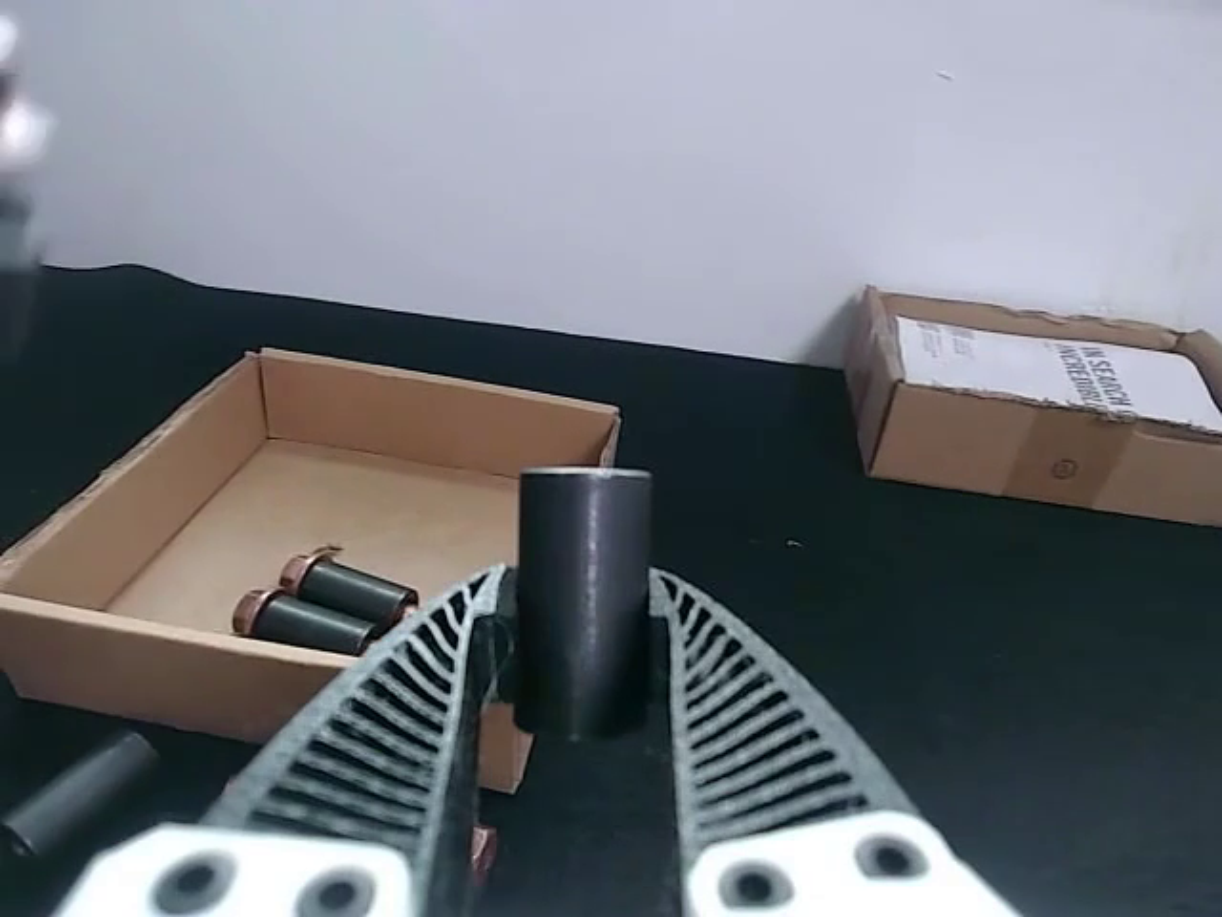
What's the overall length of the black sleeve at (583, 537), in centimetres? A rough figure will do.
4 centimetres or so.

Before the grasp: does the black sleeve at (583, 537) fit within a 0.8 centimetres grip aperture? Answer yes or no.
no

which one is more distant the loose sleeve at (77, 793) or the black sleeve at (583, 537)
The loose sleeve, I'd say.

